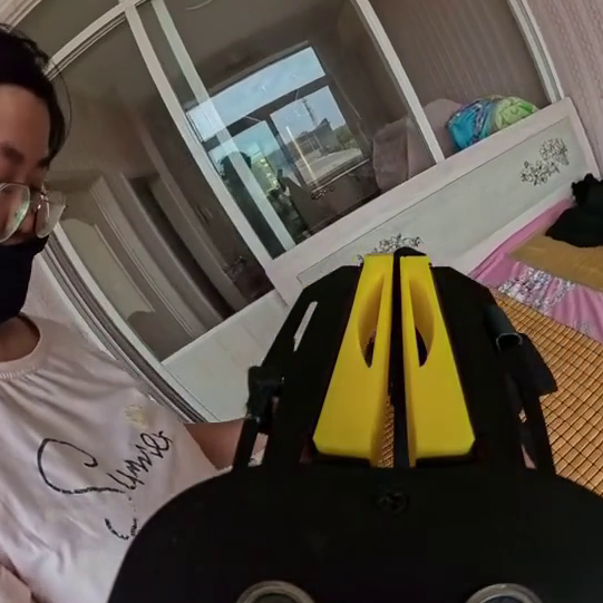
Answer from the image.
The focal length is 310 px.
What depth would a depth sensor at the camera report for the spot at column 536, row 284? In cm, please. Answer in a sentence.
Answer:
It's roughly 93.2 centimetres from the lens.
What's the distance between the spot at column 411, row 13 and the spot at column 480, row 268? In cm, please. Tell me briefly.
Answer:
Somewhere around 196.3 centimetres.
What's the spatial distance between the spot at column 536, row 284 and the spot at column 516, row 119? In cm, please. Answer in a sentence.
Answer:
That's roughly 84.8 centimetres.
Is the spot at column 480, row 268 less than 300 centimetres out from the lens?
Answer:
yep
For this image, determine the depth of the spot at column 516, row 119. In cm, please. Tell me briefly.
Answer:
106.6 centimetres.
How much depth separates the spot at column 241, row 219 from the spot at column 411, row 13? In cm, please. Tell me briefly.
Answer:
29.7 centimetres, approximately.
